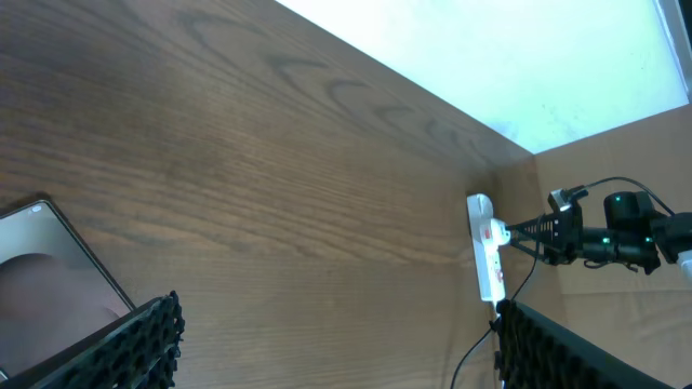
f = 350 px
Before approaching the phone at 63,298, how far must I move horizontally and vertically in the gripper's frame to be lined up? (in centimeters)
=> 20.9 left, 10.9 down
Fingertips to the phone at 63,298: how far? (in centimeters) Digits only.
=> 26.6
